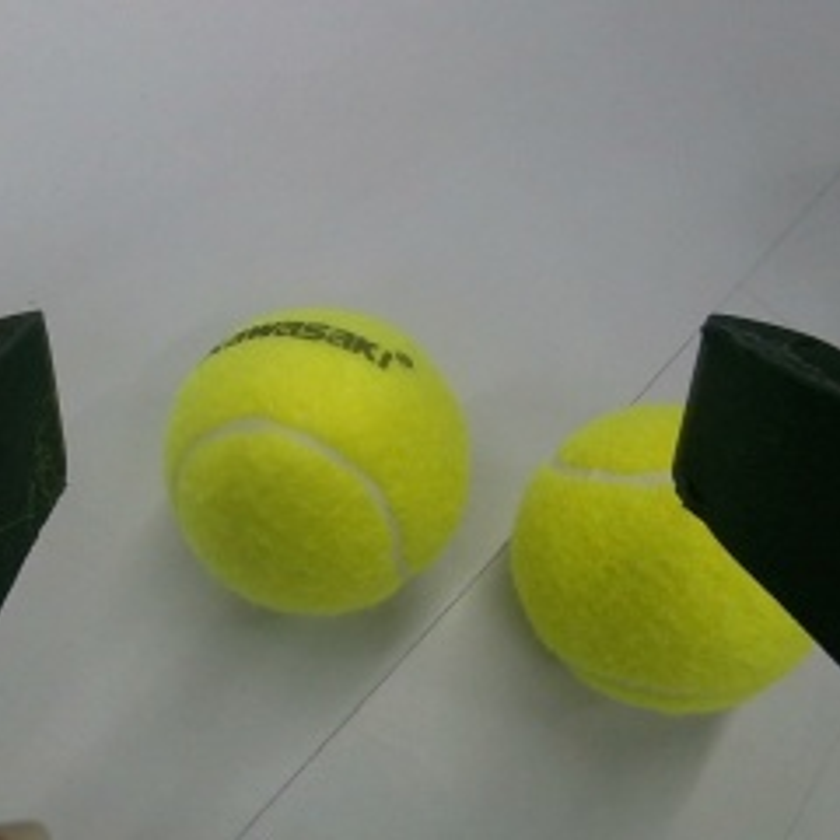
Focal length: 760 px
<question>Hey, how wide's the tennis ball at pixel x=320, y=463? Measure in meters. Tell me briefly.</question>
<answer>roughly 0.061 m</answer>
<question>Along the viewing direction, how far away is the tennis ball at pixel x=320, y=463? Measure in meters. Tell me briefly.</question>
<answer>Roughly 0.139 m from the viewpoint.</answer>
